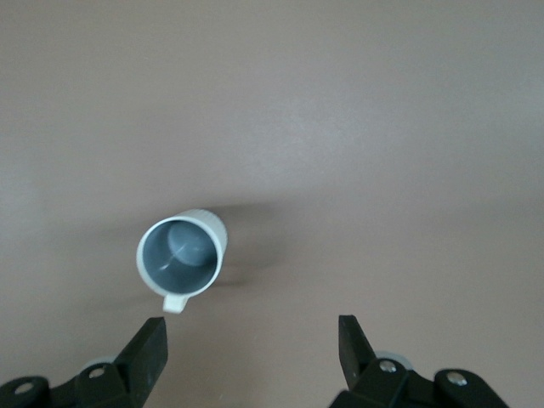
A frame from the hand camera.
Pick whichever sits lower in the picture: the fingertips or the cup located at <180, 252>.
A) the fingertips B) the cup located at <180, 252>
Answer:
A) the fingertips
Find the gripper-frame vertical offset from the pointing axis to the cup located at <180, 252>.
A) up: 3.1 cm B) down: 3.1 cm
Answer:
B) down: 3.1 cm
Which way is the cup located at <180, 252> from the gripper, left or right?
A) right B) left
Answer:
B) left
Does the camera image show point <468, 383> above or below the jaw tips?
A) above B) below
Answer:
B) below
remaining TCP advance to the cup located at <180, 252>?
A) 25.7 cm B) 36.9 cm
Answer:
A) 25.7 cm
